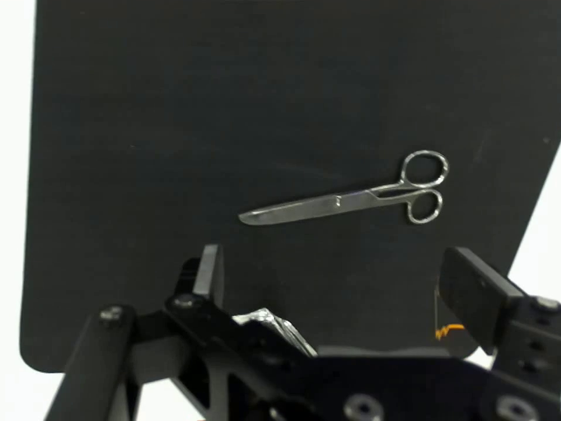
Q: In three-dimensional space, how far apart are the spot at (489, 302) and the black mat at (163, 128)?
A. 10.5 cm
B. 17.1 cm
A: B. 17.1 cm
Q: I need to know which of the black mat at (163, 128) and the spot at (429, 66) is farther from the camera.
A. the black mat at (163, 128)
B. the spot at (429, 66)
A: B. the spot at (429, 66)
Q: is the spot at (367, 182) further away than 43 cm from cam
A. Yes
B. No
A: B. No
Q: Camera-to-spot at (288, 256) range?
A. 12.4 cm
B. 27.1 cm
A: B. 27.1 cm
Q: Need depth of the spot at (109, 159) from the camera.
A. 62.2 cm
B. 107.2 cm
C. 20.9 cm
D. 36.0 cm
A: C. 20.9 cm
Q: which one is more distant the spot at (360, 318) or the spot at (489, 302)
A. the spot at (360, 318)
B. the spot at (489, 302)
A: A. the spot at (360, 318)
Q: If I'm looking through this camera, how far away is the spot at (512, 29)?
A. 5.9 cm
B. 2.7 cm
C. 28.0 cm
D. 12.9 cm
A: C. 28.0 cm
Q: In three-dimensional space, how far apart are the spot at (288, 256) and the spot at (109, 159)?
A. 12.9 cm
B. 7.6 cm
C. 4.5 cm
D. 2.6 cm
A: A. 12.9 cm
